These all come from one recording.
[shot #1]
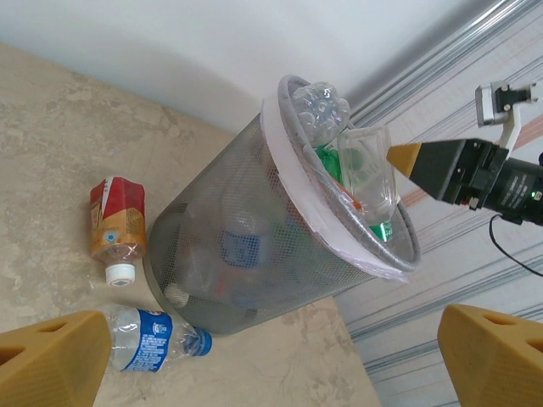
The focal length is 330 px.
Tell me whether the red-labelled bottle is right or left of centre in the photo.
left
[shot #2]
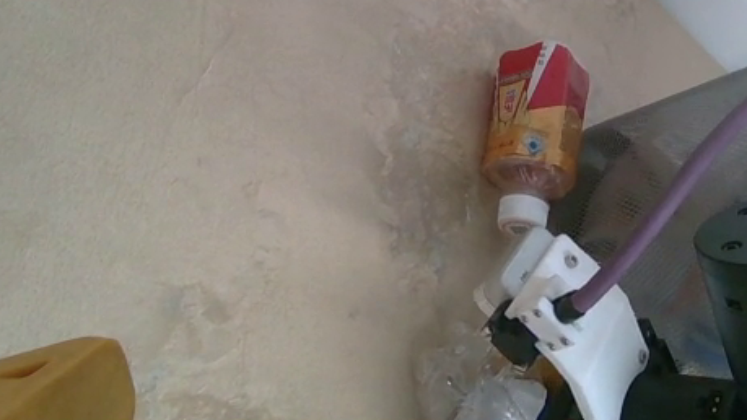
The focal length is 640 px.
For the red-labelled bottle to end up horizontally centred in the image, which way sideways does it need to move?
left
